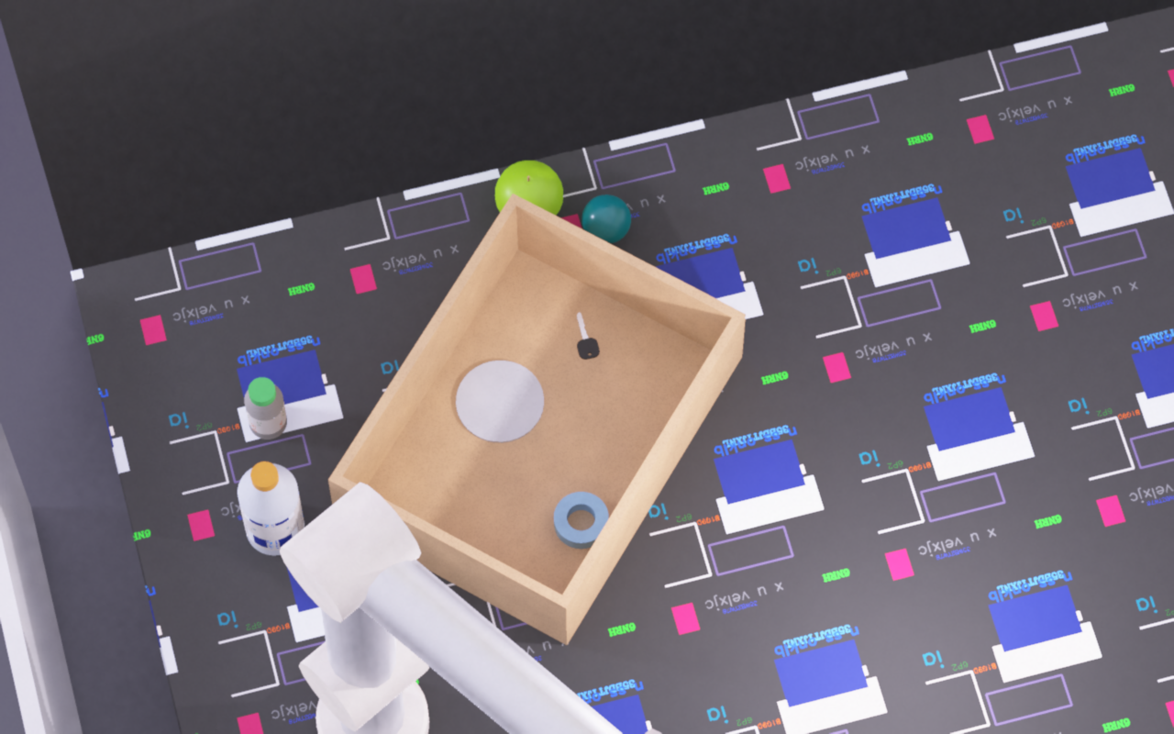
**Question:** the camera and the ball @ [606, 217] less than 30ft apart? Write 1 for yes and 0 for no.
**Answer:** 1

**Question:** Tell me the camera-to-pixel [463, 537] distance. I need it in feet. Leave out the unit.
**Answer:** 14.6

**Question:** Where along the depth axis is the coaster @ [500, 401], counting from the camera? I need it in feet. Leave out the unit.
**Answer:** 14.8

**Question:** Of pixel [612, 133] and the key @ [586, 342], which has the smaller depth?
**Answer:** key @ [586, 342]

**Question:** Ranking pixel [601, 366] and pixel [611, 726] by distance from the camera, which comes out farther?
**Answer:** pixel [601, 366]

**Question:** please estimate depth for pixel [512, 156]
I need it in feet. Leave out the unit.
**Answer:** 17.4

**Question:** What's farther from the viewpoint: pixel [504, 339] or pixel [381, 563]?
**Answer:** pixel [504, 339]

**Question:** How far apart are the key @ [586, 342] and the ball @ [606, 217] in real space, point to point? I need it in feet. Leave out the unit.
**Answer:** 0.5

